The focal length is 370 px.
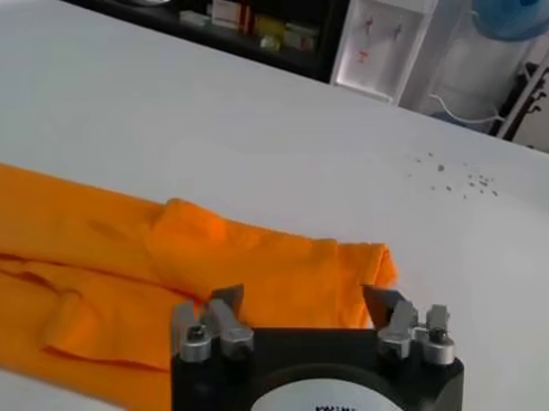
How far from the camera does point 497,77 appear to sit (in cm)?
164.9

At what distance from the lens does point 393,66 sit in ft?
4.754

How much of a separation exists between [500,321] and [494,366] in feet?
0.155

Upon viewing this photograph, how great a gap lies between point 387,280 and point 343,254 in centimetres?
4.2

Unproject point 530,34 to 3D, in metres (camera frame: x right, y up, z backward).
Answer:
(0.852, 0.571, -1.180)

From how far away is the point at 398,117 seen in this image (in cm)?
55.3

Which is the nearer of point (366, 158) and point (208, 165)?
point (208, 165)

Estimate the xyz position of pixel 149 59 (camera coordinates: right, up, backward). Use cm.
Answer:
(-19.2, 22.4, -56.7)

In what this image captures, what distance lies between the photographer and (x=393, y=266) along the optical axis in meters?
0.310

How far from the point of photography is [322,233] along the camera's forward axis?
0.344 meters

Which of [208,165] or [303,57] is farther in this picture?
[303,57]

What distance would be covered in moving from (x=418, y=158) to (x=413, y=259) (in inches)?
7.41

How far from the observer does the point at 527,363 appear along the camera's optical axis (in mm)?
271

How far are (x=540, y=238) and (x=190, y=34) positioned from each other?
179.9 centimetres

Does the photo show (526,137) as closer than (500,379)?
No

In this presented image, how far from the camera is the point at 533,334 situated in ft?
0.957

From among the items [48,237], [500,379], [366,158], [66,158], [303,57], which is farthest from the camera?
[303,57]

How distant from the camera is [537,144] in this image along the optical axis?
1755 millimetres

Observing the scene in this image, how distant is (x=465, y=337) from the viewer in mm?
281

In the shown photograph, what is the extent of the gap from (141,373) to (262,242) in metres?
0.131

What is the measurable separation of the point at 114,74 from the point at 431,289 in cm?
48.4

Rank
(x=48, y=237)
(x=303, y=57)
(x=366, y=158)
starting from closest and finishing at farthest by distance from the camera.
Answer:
(x=48, y=237), (x=366, y=158), (x=303, y=57)

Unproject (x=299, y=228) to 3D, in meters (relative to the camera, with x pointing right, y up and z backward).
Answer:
(0.023, -0.021, -0.344)
